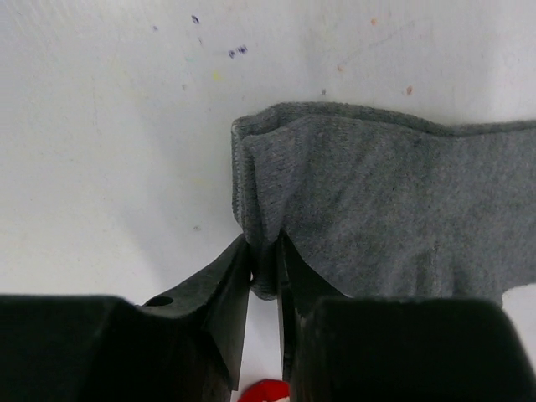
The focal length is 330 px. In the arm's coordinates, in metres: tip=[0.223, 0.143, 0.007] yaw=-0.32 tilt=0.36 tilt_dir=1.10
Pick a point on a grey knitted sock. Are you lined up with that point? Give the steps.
Grey knitted sock: at (399, 204)
Where the gripper would land: (263, 240)
Offset right in the image ≈ 0.060 m
Offset up in the image ≈ 0.017 m
Image right, in the arm's axes = (cos(yaw), sin(yaw)) = (cos(-0.32), sin(-0.32)) = (0.949, -0.315)
Image up, in the arm's axes = (-sin(yaw), cos(yaw)) = (0.315, 0.949)
Move = offset right × image right + offset up × image up = 0.060 × (0.949, -0.315) + 0.017 × (0.315, 0.949) = (0.062, -0.003) m
New position = tip + move = (0.223, 0.143) + (0.062, -0.003) = (0.285, 0.140) m
Distance to move = √(0.062² + (-0.003)²) = 0.062 m
Lined up (within 0.02 m)? 0.062 ≥ 0.02, so no
